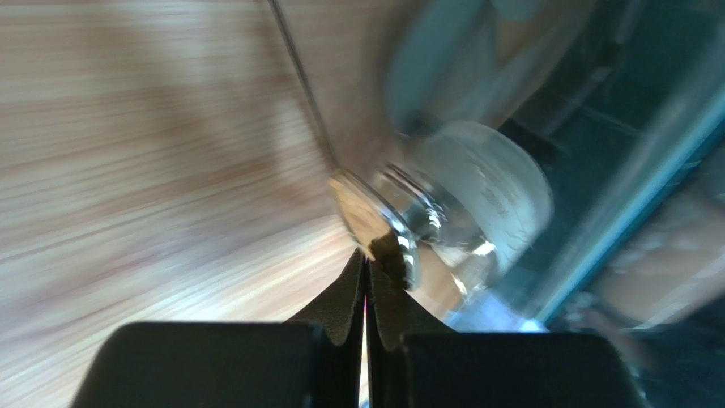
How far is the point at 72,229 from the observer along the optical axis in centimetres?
8.5

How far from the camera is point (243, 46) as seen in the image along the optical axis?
8.7 centimetres

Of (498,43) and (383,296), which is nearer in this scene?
(383,296)

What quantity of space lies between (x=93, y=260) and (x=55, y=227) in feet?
0.05

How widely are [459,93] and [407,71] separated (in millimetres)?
35

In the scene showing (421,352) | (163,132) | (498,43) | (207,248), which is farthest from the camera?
(498,43)

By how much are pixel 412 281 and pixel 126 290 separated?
86 millimetres

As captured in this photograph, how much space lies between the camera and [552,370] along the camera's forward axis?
3.1cm

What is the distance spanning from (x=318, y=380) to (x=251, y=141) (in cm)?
8.3

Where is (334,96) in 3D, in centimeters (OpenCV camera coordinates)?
(-1.0, -3.5, 11.6)

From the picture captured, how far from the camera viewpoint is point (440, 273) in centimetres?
12.9

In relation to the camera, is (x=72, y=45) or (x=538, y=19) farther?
(x=538, y=19)

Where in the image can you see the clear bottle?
(464,217)

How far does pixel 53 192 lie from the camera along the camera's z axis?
7.7 cm

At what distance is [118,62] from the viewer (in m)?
0.07

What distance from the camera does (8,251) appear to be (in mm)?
78

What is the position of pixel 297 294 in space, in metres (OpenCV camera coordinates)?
(-0.034, 0.042, 0.176)

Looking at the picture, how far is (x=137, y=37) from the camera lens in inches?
2.81
